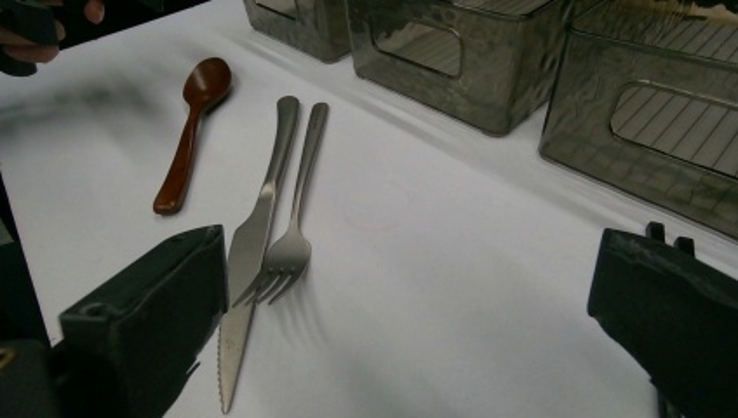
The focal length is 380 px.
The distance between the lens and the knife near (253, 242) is 20.6 centimeters.
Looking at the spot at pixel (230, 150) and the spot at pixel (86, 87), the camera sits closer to the spot at pixel (230, 150).
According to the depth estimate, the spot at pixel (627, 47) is 16.3 centimeters from the camera.
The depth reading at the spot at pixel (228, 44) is 40.9 centimeters.
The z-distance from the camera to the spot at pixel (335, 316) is 17.3 centimeters.
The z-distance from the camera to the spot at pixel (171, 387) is 6.6 centimeters.
